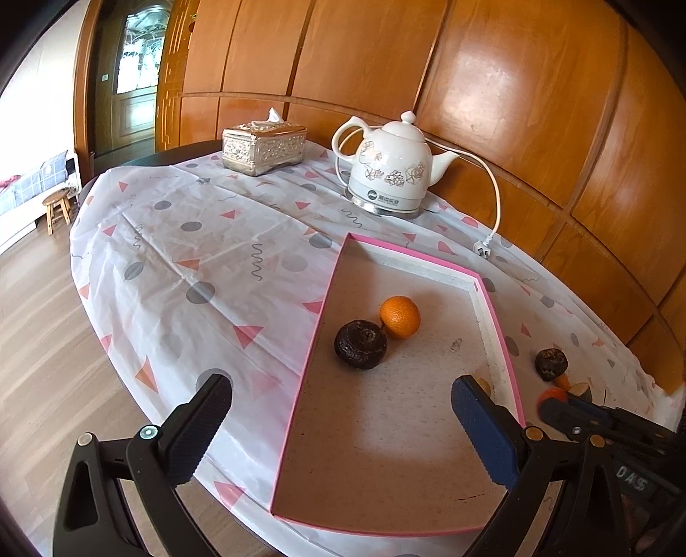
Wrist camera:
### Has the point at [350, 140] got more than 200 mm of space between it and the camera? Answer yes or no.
yes

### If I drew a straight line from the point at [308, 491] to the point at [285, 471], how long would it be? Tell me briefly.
~20 mm

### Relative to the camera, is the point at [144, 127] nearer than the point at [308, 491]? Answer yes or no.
no

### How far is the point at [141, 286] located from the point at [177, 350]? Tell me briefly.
95 mm or so.

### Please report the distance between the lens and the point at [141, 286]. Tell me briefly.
The depth is 216 mm.

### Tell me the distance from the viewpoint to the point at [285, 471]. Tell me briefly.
The point at [285, 471] sits about 139 mm away.

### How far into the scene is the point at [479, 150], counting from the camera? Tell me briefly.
The point at [479, 150] sits about 421 mm away.

